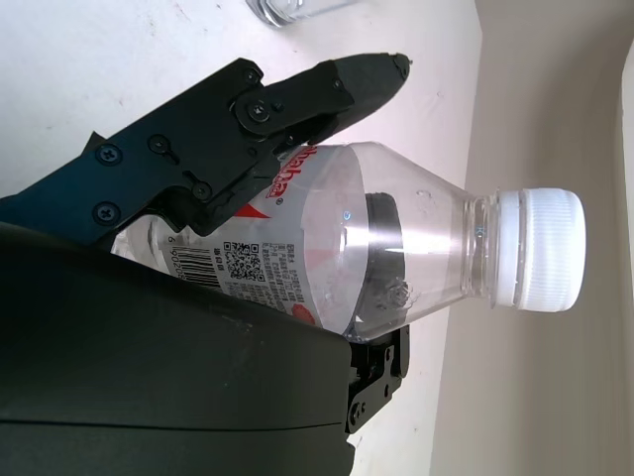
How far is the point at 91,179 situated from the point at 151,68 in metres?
0.154

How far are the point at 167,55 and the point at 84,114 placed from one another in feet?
0.187

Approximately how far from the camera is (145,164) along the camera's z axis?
71 millimetres

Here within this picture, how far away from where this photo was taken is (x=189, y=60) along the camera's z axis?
0.211 metres

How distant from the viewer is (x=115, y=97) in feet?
0.585

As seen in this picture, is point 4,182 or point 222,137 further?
point 4,182

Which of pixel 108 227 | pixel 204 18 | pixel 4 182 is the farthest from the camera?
pixel 204 18

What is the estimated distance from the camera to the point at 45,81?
154mm

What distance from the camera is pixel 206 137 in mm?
78

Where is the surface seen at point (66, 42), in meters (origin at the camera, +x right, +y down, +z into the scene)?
(-0.107, -0.082, 0.160)

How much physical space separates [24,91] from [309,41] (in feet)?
0.683

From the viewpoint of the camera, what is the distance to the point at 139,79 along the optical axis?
187 millimetres

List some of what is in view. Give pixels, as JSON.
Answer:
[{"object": "bottle", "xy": [416, 249]}]

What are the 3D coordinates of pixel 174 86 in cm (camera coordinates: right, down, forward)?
(-7.9, -8.0, 20.3)

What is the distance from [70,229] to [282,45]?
0.252 metres

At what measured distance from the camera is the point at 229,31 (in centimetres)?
23.4

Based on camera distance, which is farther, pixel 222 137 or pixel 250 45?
pixel 250 45

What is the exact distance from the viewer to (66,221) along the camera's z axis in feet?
0.208
